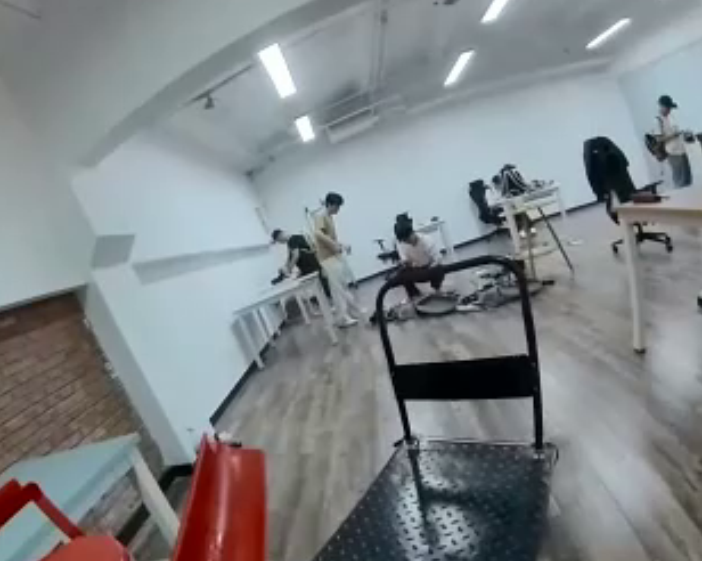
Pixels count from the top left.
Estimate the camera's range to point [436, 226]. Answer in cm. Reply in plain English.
The estimated depth of point [436, 226] from the camera is 539.5 cm.

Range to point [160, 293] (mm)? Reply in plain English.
Point [160, 293] sits 2446 mm from the camera.

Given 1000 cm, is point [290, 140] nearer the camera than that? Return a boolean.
True

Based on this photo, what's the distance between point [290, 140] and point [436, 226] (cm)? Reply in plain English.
A string stretched from point [290, 140] to point [436, 226] would measure 301.3 cm.

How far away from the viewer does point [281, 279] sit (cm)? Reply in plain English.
Point [281, 279] lies at roughly 544.4 cm from the camera.

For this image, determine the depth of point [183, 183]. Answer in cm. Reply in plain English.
Relative to the camera, point [183, 183] sits at a depth of 364.8 cm.

